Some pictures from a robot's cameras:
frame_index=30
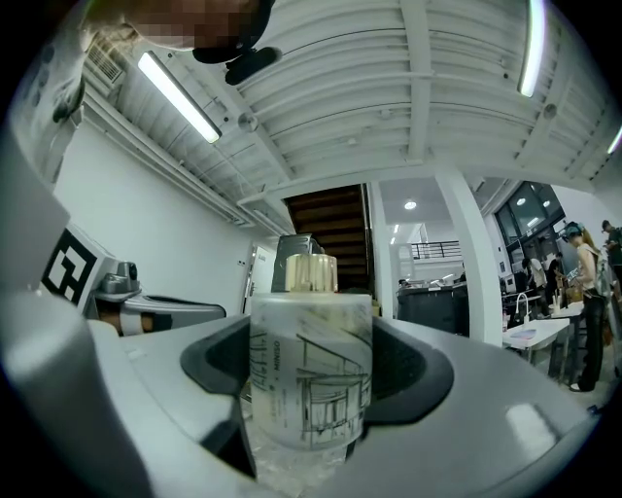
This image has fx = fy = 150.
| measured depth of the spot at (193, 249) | 2.1m |
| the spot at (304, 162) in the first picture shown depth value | 1.8m |
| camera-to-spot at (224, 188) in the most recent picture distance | 2.4m |
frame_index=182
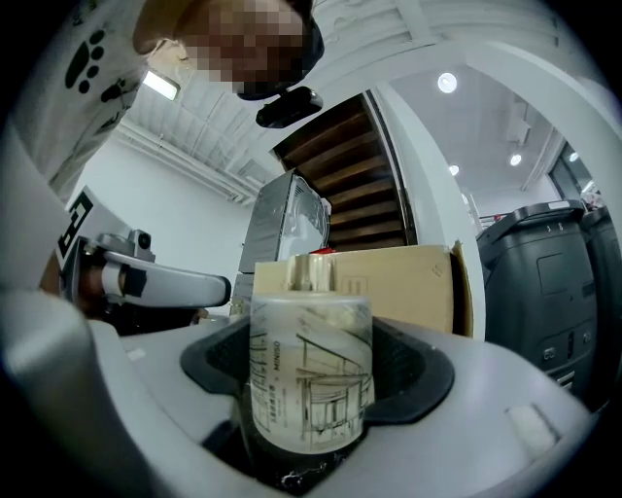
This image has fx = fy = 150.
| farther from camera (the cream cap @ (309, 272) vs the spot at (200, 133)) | the spot at (200, 133) |
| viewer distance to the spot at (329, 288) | 0.1m |
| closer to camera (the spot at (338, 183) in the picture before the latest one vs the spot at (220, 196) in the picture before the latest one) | the spot at (338, 183) in the picture before the latest one |
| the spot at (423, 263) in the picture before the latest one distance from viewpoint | 5.2m |
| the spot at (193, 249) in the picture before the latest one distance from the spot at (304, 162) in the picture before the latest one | 2.3m |
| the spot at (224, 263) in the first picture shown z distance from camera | 2.7m |
